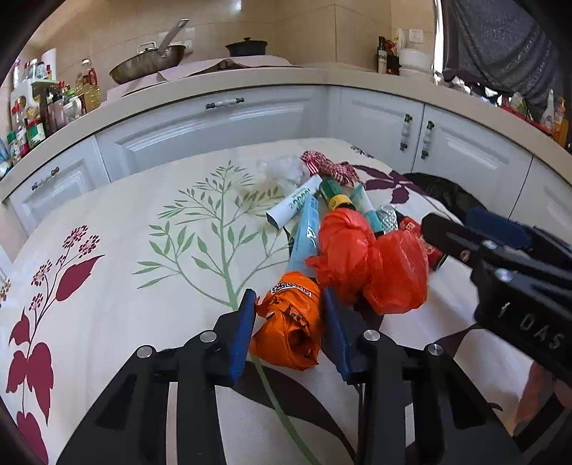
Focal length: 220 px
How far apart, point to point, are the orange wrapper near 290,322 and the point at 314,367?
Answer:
40 mm
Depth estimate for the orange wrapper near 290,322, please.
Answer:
96 mm
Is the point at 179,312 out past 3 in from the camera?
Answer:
Yes
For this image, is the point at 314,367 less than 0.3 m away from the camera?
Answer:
Yes
